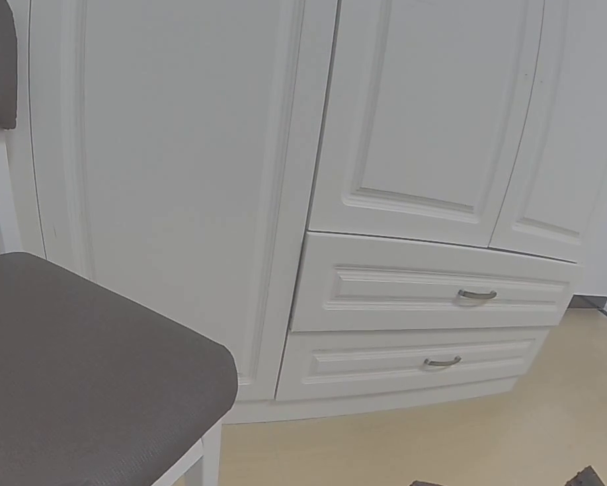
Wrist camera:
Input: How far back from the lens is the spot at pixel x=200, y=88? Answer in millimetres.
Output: 431 mm
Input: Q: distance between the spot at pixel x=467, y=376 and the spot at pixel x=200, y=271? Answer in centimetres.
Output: 73.0 cm
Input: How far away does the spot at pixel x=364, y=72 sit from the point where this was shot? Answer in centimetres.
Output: 48.9 cm
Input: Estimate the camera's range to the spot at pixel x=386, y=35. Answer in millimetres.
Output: 479 mm
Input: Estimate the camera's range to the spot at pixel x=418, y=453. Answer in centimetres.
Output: 67.5 cm
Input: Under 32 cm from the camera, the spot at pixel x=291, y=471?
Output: no
